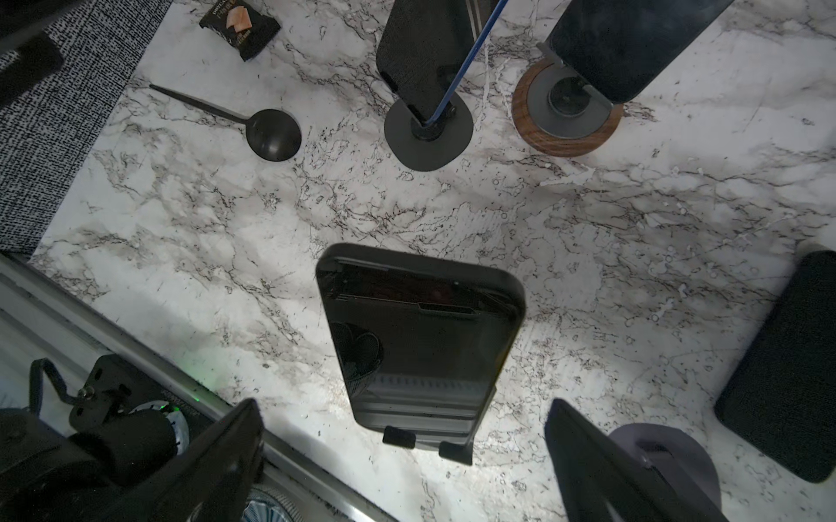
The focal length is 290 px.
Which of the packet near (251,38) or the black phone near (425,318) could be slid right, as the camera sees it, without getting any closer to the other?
the black phone
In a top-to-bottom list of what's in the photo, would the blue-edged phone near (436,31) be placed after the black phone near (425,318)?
no
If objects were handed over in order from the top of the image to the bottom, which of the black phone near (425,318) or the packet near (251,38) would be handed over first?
the packet
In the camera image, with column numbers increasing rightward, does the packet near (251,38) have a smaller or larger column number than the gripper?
smaller
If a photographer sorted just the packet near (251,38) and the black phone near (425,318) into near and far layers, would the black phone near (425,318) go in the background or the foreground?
the foreground
